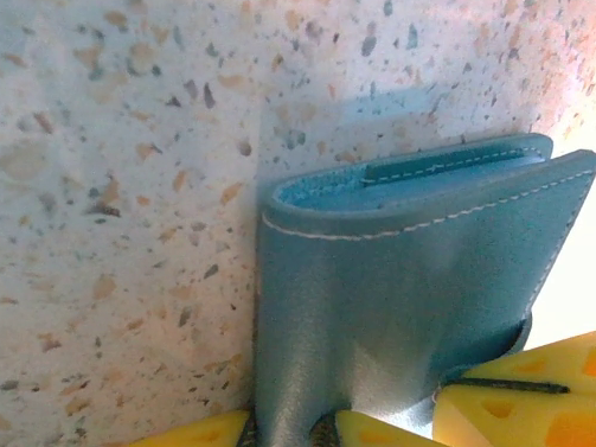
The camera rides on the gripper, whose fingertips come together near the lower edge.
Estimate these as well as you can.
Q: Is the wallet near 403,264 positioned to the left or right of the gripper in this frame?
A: The answer is right.
